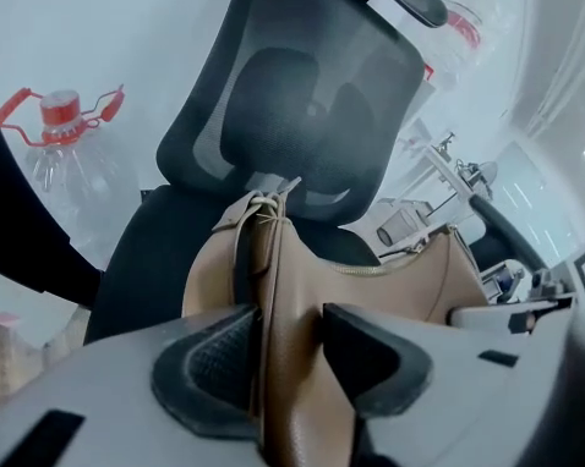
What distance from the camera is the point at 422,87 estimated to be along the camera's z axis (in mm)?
360

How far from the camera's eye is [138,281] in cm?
15.6

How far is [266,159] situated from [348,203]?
240 mm

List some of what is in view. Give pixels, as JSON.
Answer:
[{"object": "strap", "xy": [249, 240]}]

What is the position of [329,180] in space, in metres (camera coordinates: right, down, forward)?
(0.085, -0.120, 0.401)

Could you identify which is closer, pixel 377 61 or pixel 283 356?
pixel 283 356

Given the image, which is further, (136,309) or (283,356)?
(136,309)

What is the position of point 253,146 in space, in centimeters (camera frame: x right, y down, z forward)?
(-7.0, -15.7, 30.3)

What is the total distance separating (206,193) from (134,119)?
194mm

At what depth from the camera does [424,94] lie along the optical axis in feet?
1.202

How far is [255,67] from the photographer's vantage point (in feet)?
0.747

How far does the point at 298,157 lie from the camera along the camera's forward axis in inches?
13.62

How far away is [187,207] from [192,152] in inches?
3.77

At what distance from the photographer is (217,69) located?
0.202 meters

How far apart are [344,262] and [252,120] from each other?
12.39 inches

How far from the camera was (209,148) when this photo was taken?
278 mm

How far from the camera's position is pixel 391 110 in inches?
14.12

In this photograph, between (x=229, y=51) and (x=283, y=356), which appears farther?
(x=229, y=51)
